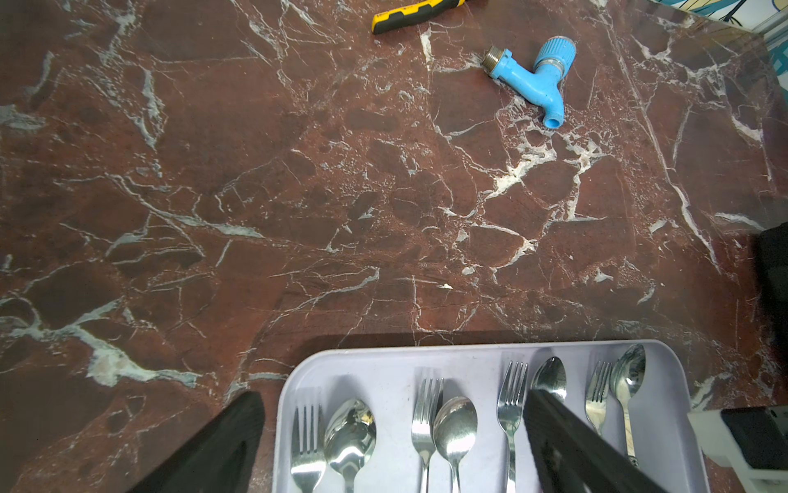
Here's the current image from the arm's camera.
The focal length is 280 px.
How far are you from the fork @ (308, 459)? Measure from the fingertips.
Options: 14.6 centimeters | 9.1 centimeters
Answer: 14.6 centimeters
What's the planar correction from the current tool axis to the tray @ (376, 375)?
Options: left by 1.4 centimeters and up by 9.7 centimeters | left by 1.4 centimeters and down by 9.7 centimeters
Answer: left by 1.4 centimeters and down by 9.7 centimeters
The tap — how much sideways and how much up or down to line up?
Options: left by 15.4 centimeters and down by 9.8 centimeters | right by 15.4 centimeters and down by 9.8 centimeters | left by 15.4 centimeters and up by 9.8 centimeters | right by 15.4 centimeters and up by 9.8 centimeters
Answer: right by 15.4 centimeters and up by 9.8 centimeters
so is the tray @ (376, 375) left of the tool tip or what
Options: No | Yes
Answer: Yes
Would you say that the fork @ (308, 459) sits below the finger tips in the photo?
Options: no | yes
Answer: yes
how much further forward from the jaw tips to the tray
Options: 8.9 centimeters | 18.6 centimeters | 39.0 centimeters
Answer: 8.9 centimeters
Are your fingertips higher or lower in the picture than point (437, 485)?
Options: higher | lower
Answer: higher
